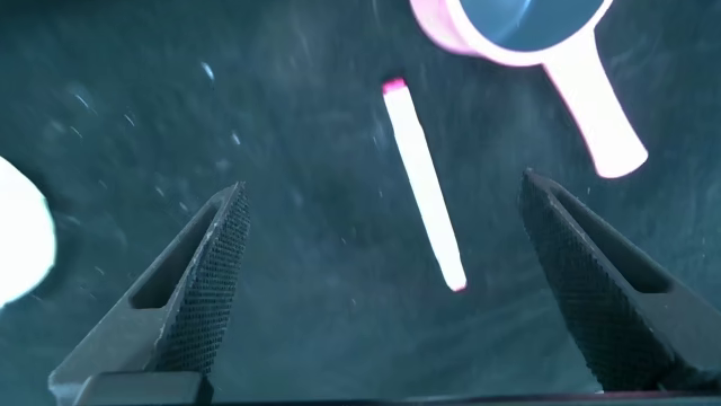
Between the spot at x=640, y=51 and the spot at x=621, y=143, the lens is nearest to the spot at x=621, y=143.
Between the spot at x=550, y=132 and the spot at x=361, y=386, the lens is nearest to the spot at x=550, y=132.
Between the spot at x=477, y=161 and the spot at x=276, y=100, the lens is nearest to the spot at x=276, y=100.
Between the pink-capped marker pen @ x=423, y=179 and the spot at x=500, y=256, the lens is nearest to the pink-capped marker pen @ x=423, y=179.
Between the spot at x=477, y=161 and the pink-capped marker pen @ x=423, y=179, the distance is 0.040 m.
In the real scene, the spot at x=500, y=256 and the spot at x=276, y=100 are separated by 0.192 m, point to point.
